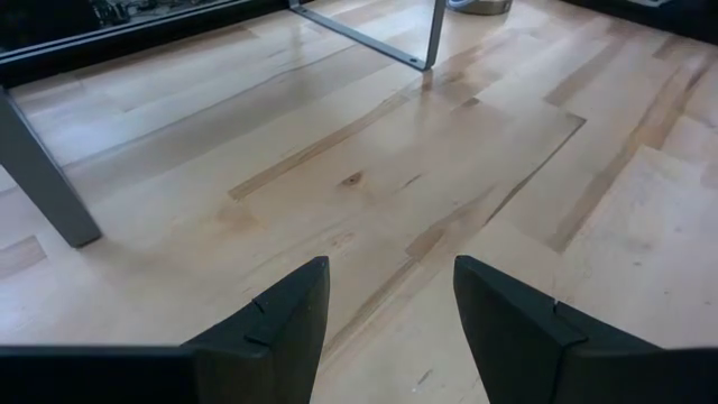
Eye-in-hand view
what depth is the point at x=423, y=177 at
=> ~9.8 in
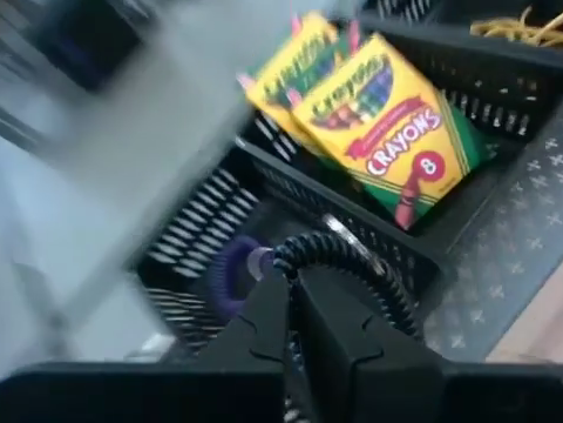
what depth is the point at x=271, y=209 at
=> ~10.7 in
